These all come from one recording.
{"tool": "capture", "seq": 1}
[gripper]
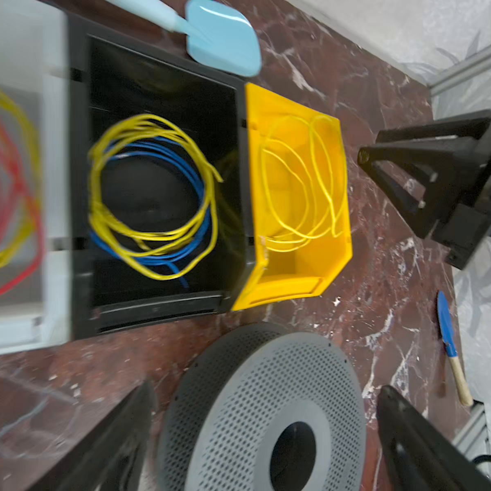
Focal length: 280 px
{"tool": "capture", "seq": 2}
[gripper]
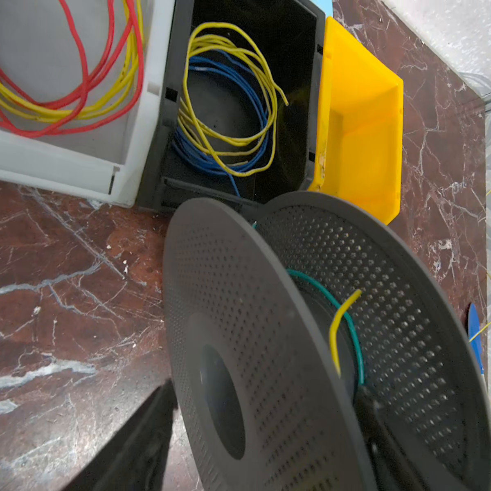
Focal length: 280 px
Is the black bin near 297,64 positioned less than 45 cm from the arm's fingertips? yep
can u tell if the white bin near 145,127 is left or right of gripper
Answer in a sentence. Horizontally, the white bin near 145,127 is offset from the gripper to the left.
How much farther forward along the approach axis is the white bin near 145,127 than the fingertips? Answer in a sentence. Only counting the approach direction, the white bin near 145,127 is forward of the fingertip plane by 11.1 cm.
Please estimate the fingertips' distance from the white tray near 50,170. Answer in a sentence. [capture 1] The distance from the fingertips to the white tray near 50,170 is 15.1 cm.
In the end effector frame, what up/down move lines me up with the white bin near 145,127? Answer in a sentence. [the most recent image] To line the gripper up with the white bin near 145,127 in its own frame, it must move 7.3 cm up.
